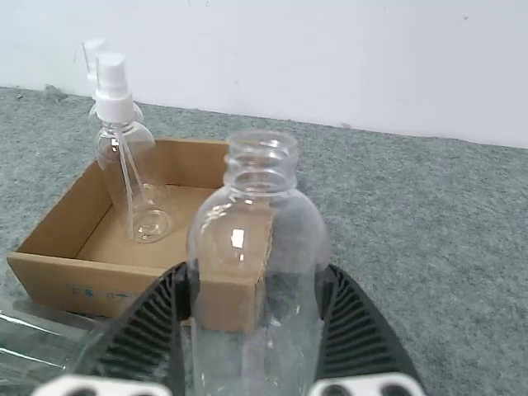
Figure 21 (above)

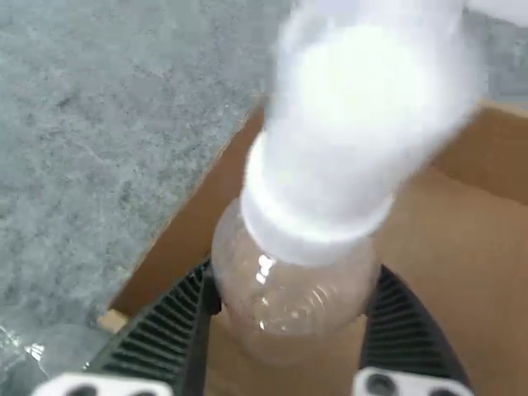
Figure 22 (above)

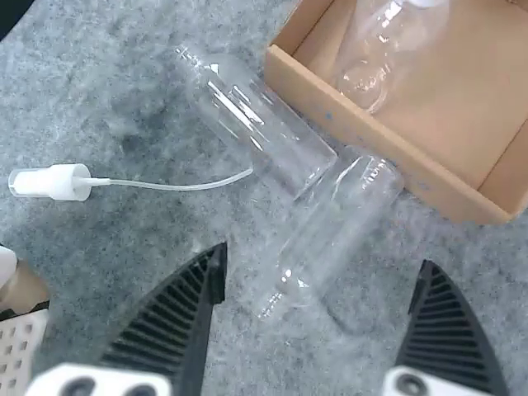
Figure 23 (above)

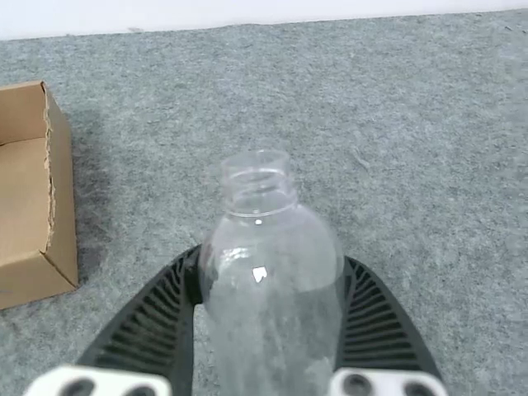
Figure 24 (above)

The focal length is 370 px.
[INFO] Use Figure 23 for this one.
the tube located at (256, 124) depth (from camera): 0.24 m
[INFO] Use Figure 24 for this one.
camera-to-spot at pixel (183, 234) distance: 0.27 m
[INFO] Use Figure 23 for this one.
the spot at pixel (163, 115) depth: 0.25 m
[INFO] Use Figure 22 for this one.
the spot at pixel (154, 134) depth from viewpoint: 0.29 m
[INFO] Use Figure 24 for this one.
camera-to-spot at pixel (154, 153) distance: 0.32 m
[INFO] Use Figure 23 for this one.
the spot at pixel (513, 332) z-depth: 0.23 m
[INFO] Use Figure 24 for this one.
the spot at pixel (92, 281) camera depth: 0.25 m
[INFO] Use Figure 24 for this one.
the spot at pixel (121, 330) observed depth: 0.09 m
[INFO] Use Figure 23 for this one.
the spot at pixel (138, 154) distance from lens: 0.25 m
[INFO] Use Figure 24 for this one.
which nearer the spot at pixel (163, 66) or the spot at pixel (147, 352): the spot at pixel (147, 352)
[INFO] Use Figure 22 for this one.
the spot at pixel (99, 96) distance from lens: 0.31 m
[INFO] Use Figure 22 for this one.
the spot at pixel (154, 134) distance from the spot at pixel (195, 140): 0.03 m
